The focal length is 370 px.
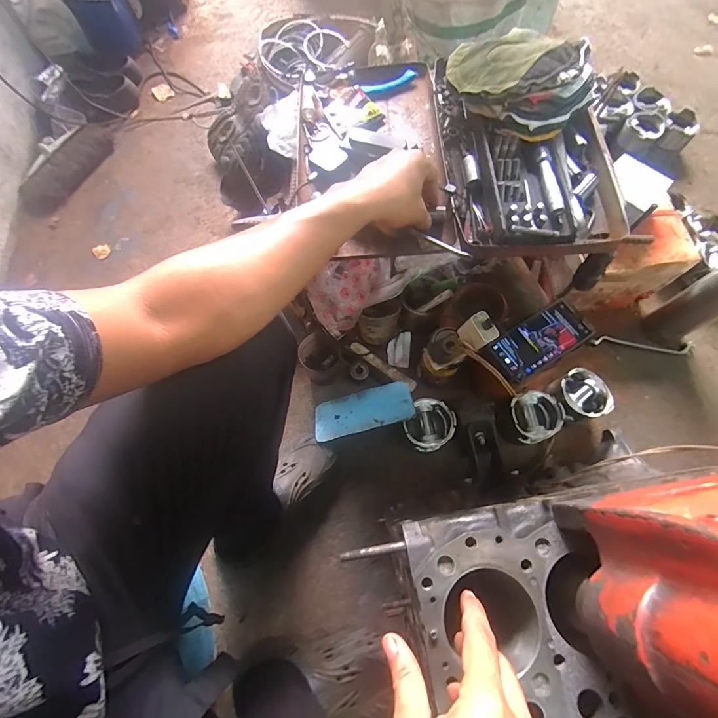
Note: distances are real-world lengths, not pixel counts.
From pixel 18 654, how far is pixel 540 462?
73.8cm

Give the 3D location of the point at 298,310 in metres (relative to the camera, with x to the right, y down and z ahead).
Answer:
(-0.137, -0.109, 0.844)

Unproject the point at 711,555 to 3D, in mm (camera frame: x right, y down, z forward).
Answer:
(219, 122, 232)

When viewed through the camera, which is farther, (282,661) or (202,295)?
(282,661)

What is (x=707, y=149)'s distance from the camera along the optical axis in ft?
3.334

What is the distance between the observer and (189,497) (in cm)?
39.1

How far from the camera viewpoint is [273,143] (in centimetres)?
59.4

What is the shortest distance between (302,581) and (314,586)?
0.024 metres

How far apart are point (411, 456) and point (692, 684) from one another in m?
0.505

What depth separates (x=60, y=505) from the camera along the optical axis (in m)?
0.353

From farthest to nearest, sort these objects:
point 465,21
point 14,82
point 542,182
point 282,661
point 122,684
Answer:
point 14,82 > point 465,21 > point 282,661 > point 542,182 > point 122,684

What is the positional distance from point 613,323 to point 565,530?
65.5 centimetres

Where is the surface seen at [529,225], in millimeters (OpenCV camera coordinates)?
(203, -159, 442)

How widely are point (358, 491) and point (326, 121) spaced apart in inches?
24.82

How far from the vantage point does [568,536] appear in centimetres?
39.8

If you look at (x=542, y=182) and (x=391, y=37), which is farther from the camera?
(x=391, y=37)

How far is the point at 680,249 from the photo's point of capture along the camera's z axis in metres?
0.684

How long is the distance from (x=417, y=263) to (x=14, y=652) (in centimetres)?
71.3

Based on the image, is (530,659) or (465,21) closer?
(530,659)

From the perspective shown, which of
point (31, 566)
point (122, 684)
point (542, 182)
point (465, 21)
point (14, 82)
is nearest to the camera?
point (31, 566)

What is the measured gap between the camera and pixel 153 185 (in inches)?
40.14

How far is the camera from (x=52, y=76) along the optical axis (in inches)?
39.76

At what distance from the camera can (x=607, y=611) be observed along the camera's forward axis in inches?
11.35
